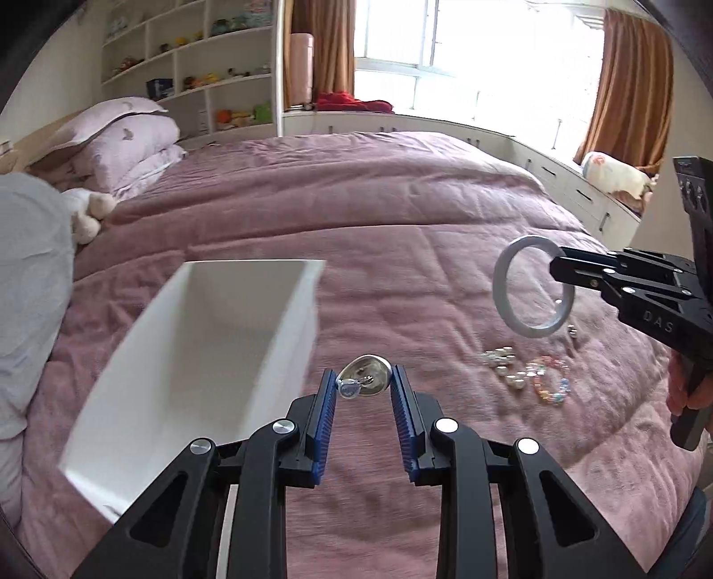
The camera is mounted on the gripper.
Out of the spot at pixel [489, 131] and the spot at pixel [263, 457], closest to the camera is the spot at pixel [263, 457].
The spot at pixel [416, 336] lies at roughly 32 centimetres from the camera.
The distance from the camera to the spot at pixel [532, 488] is 5 centimetres.
